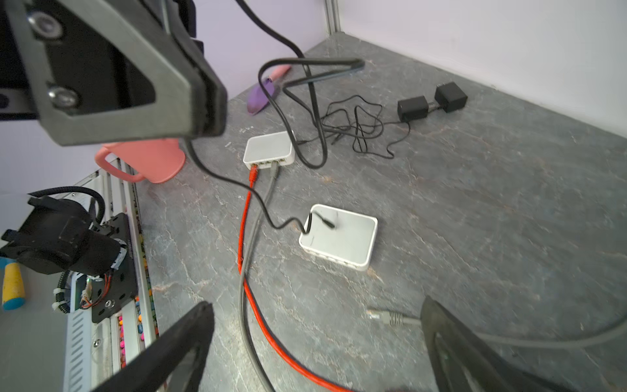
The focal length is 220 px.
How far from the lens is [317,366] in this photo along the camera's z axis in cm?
26.2

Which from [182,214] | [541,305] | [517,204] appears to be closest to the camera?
[541,305]

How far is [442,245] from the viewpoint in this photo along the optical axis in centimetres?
30.0

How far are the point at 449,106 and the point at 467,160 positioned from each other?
0.113 metres

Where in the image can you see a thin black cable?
[263, 203]

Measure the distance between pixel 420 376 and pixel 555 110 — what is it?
455mm

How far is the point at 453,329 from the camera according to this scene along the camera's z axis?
0.072 m

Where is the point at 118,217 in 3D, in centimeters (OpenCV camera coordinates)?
(-42.0, 5.8, 46.3)

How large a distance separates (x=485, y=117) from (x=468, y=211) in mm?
190

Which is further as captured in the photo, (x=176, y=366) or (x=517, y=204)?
(x=517, y=204)

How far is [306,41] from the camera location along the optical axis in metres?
0.719

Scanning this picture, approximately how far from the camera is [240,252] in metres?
0.359

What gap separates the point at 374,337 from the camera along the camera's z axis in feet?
0.864

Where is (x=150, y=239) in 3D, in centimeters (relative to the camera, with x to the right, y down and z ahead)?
(-32.1, 9.3, 42.3)

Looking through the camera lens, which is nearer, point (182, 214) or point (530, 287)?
point (530, 287)

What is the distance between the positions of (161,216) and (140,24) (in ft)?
1.569

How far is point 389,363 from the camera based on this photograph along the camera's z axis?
248 millimetres

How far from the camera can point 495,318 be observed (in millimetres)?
248
